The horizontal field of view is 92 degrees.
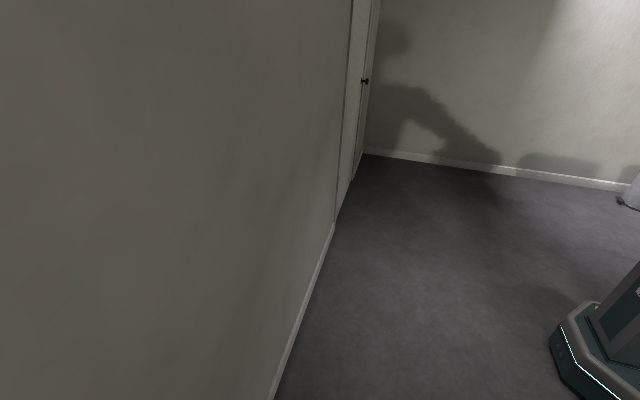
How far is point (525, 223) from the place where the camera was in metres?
2.742

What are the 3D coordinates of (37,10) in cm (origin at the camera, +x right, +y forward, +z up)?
(-27.1, 29.5, 18.2)

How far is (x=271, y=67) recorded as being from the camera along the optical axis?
82.8cm

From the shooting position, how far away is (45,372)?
36.9 cm

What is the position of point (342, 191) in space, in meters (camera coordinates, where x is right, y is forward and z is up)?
(0.199, 2.728, 0.075)

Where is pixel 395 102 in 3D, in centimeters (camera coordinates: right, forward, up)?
(82.4, 336.5, 106.4)

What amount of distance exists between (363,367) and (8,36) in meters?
1.798

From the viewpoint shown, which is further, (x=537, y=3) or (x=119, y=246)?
(x=537, y=3)

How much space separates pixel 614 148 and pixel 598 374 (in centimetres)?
262.7

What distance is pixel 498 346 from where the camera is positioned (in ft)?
5.831

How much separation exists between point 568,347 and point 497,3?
8.911ft

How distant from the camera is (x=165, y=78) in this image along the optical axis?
469 millimetres

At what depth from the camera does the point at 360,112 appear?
9.292ft

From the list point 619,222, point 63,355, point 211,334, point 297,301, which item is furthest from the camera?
point 619,222

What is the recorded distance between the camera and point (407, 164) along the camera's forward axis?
11.739ft

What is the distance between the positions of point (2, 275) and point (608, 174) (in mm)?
4403

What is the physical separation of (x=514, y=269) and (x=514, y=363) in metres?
0.787

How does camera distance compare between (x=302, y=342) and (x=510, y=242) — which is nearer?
(x=302, y=342)

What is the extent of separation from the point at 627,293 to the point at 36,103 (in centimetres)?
209.8

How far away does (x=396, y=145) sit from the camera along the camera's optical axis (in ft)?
11.904

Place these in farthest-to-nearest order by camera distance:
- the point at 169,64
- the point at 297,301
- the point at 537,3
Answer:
1. the point at 537,3
2. the point at 297,301
3. the point at 169,64

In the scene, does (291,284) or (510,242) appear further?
(510,242)

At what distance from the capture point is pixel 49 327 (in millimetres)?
364
